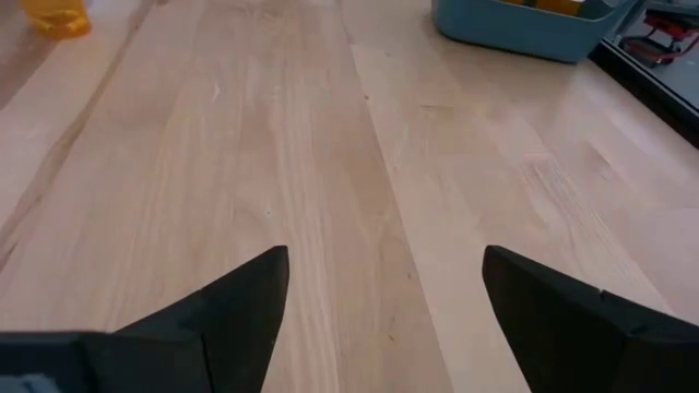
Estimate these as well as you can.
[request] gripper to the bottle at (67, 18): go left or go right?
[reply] Left.
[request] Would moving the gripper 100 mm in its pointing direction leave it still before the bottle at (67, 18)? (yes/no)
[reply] Yes.
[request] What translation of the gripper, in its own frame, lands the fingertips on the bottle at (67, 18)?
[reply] Left: 229 mm / up: 91 mm / forward: 204 mm.
